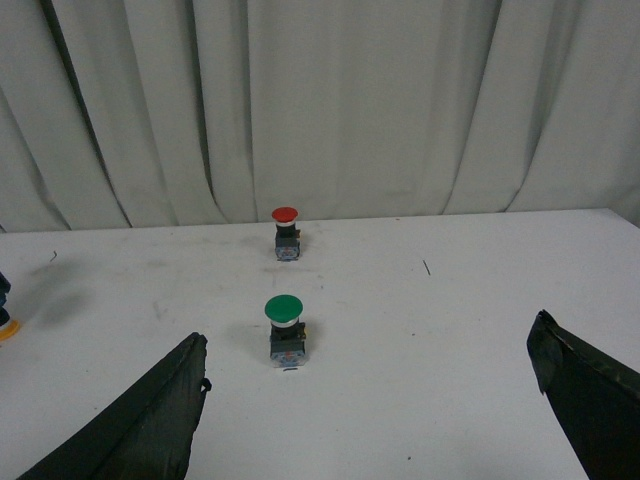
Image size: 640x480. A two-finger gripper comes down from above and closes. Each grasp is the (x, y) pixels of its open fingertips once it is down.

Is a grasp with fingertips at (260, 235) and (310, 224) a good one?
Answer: Yes

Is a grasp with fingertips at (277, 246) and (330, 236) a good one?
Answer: No

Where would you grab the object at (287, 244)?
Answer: [[266, 232], [305, 229]]

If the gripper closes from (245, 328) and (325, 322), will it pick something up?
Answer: Yes

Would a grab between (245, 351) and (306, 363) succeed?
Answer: No

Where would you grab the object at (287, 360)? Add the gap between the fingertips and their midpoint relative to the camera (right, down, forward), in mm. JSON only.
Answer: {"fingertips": [[257, 329], [314, 328]], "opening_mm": 59, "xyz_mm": [-36, 86, 410]}

